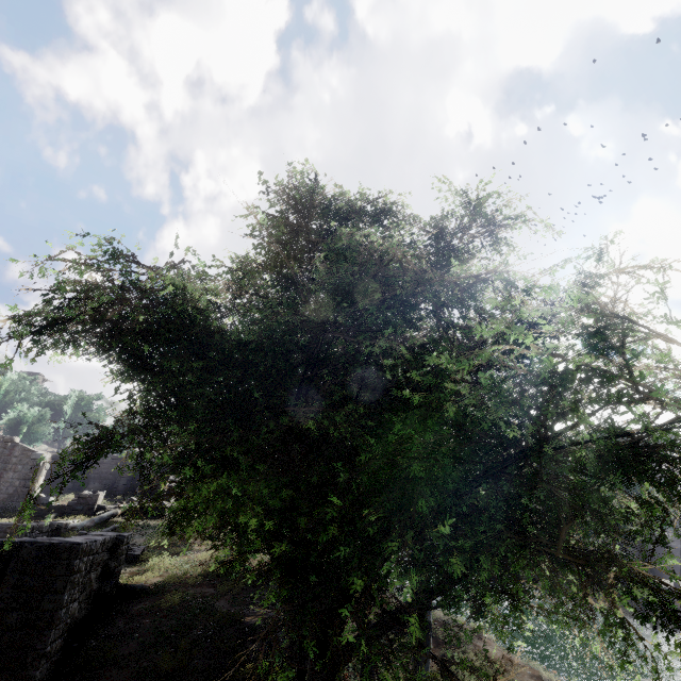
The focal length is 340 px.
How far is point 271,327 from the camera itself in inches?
121

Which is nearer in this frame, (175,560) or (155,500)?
(155,500)

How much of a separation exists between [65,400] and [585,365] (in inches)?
3151

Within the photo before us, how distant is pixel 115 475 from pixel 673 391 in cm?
4179

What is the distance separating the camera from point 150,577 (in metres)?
14.1

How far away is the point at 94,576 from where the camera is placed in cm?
1066

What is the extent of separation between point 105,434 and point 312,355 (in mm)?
3048

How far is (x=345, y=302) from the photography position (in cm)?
325

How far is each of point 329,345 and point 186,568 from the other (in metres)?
16.8

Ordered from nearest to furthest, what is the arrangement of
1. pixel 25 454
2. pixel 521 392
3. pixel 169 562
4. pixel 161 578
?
pixel 521 392 < pixel 161 578 < pixel 169 562 < pixel 25 454

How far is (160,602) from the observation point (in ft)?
38.6

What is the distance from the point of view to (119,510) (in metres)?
24.4

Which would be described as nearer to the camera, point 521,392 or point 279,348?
point 521,392

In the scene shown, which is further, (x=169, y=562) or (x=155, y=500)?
(x=169, y=562)

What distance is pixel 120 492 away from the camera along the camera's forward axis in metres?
32.6

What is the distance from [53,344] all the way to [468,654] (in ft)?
45.2

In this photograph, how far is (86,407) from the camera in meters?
63.2

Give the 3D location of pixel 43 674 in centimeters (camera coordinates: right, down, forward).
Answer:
(-665, 746, 762)

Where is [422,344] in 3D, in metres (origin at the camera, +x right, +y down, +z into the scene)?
(0.86, 0.04, 3.55)

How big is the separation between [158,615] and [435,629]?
9.21 m

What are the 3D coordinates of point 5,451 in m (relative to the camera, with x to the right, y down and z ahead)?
(-23.99, 7.97, 24.41)

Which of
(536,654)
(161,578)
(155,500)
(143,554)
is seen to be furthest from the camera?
(536,654)

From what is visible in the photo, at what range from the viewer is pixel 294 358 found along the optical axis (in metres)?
3.37
